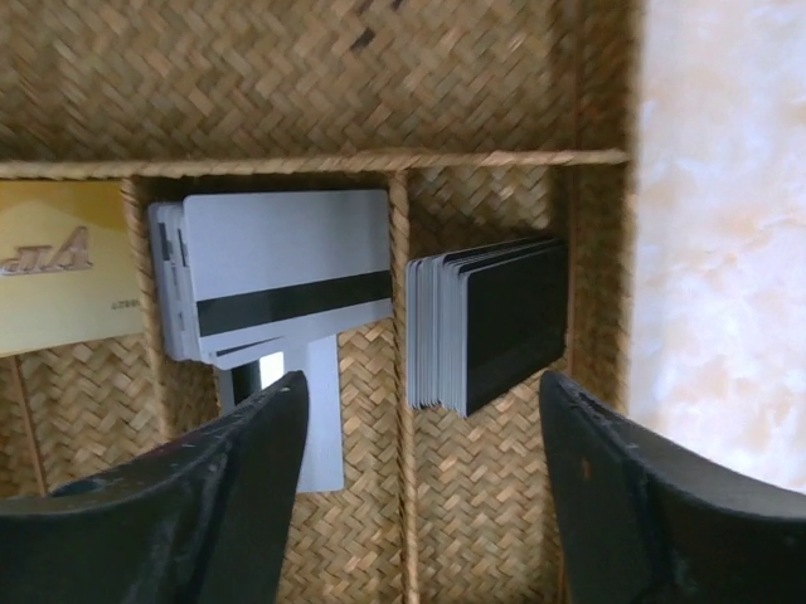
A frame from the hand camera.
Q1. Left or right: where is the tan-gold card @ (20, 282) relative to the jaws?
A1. Left.

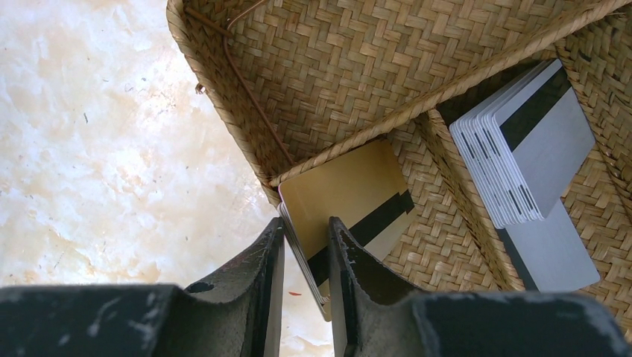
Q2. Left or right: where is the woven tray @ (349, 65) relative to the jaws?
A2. Right.

